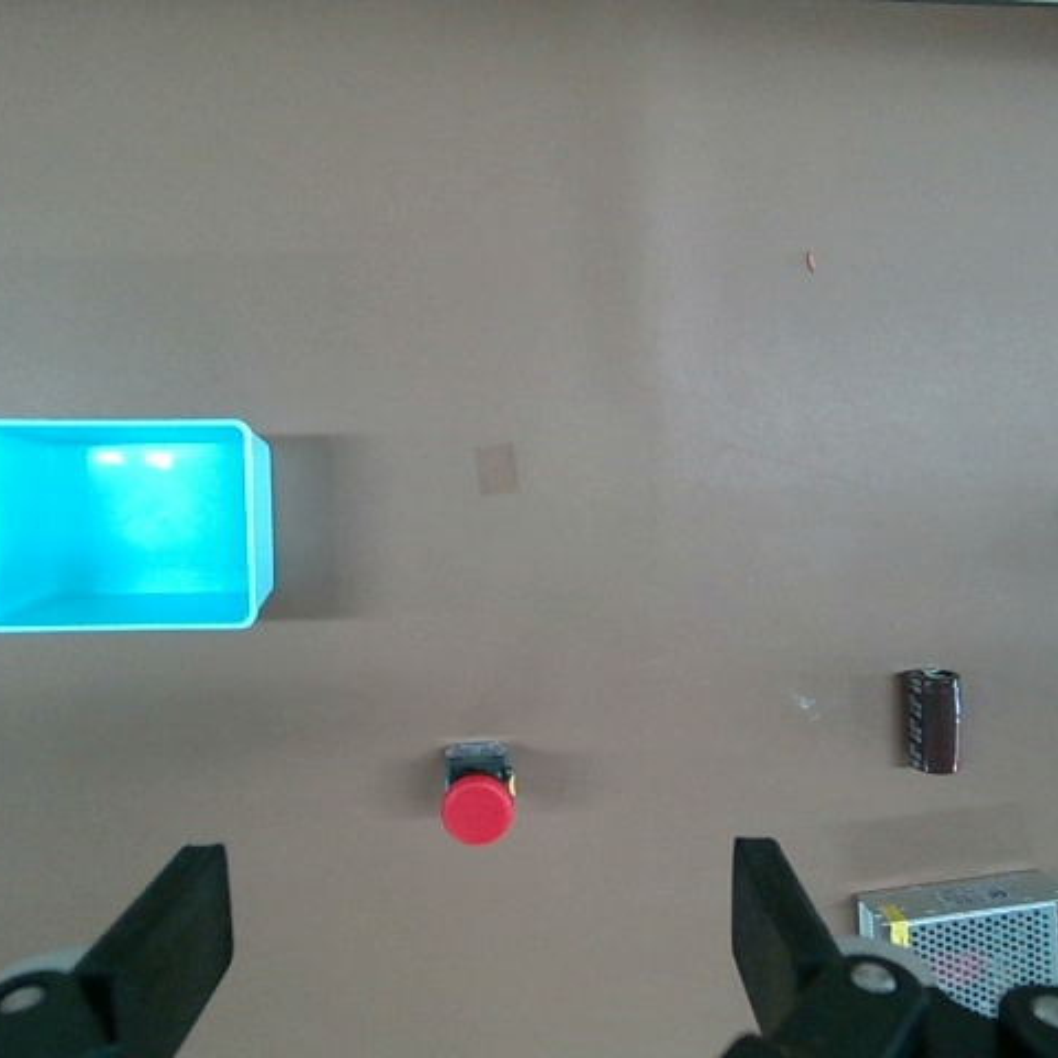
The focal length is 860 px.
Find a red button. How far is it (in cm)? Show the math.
Location: (477, 810)
Edges: (441, 808), (512, 808)
Apparent span = 512 - 441 = 71 px
Real span: about 3.8 cm
Depth = focal length * real span / apparent span = 860 * 3.8 / 71 = 46.0 cm
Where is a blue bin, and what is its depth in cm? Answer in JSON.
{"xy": [104, 527], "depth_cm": 50.0}
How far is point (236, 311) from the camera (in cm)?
49.7
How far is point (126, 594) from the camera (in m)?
0.505
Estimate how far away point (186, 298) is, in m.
0.493
